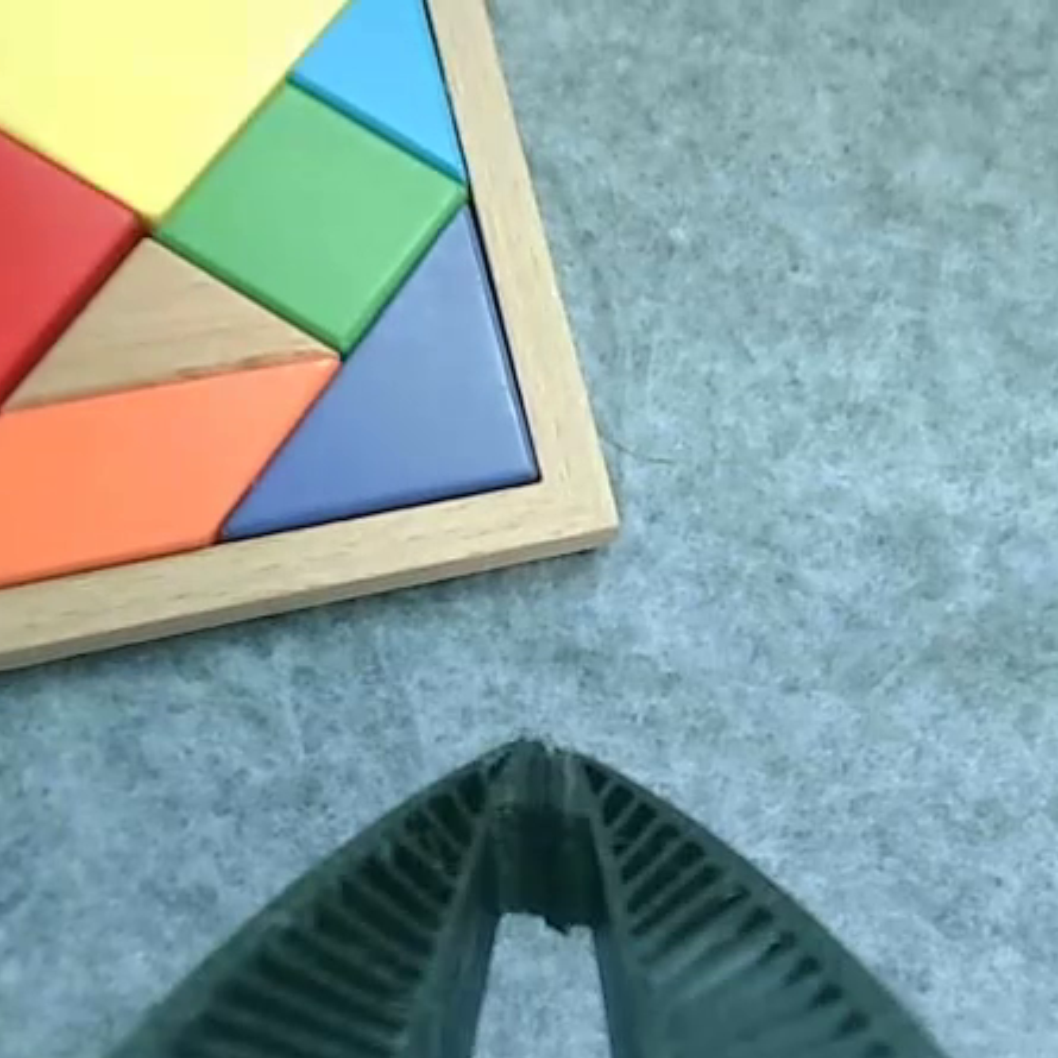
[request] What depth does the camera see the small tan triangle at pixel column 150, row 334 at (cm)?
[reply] 16.4
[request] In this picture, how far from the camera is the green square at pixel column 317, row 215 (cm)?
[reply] 17.2
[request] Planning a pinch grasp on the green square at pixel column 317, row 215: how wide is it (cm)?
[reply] 3.6
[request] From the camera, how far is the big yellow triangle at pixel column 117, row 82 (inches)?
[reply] 7.0
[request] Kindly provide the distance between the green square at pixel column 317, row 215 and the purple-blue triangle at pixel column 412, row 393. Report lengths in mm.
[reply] 33
